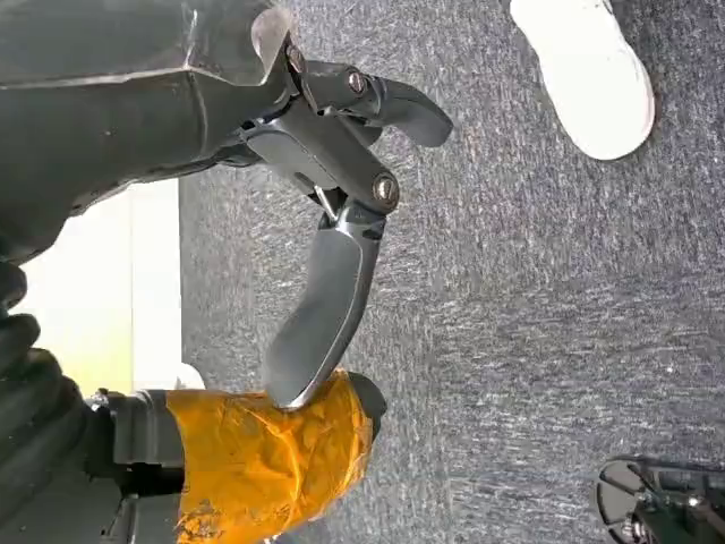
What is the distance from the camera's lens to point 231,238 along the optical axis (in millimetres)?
1157

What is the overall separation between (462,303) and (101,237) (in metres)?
1.01

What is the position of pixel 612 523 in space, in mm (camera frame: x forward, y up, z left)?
(517, -274, -273)

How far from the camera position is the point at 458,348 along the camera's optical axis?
0.68 meters

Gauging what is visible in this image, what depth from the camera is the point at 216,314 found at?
1208mm

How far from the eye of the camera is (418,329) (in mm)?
730

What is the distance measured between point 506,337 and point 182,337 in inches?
38.77

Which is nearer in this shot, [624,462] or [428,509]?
[624,462]

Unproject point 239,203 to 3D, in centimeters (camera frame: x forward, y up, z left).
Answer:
(113.5, 15.8, 28.2)

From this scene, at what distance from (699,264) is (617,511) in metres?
0.28

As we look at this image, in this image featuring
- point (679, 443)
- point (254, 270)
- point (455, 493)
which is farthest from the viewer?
point (254, 270)

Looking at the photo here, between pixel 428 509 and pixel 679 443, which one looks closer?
pixel 679 443

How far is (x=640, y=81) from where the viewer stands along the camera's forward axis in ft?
1.62

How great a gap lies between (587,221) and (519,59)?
230 mm

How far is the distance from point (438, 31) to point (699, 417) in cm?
59.2

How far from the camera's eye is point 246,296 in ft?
3.65

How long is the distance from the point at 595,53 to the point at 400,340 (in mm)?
457

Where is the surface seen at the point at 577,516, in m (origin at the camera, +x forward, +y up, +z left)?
(0.557, -0.287, -0.252)

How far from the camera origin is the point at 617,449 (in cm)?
52.4

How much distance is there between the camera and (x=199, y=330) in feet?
4.15

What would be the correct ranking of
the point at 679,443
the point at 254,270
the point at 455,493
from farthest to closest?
the point at 254,270, the point at 455,493, the point at 679,443

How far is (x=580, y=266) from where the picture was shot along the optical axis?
1.825 feet

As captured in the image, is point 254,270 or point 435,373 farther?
point 254,270
